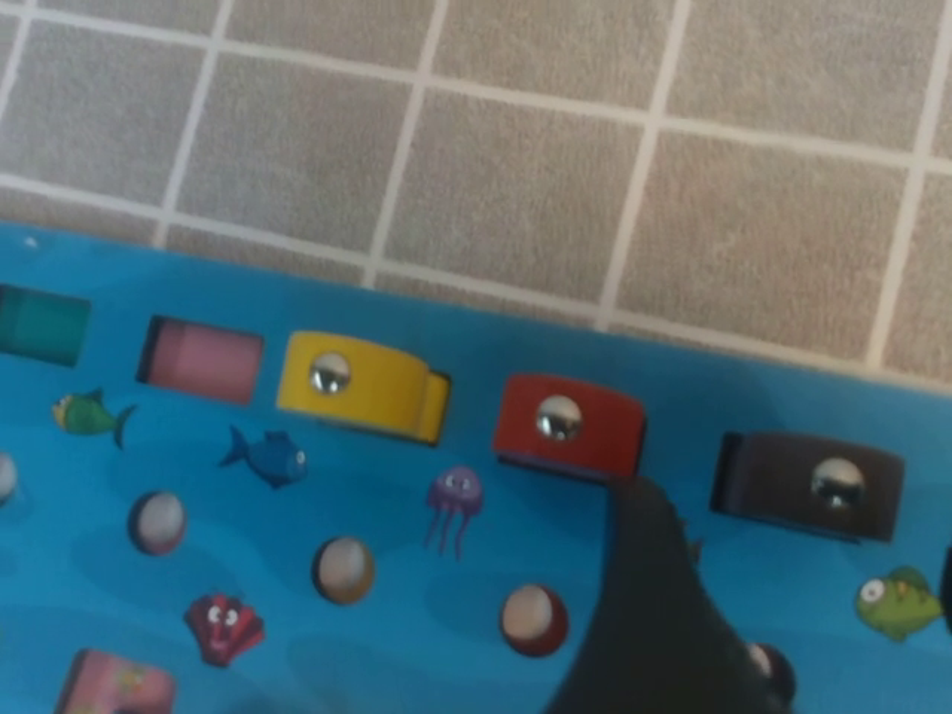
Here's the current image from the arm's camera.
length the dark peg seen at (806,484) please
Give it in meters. 0.030 meters, roughly.
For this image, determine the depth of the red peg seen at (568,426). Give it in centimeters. That's 13.6 centimeters.
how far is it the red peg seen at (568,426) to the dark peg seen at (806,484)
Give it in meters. About 0.037 meters.
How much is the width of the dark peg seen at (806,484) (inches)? 0.6 inches or so.
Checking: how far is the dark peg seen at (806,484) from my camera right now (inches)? Its depth is about 5.4 inches.
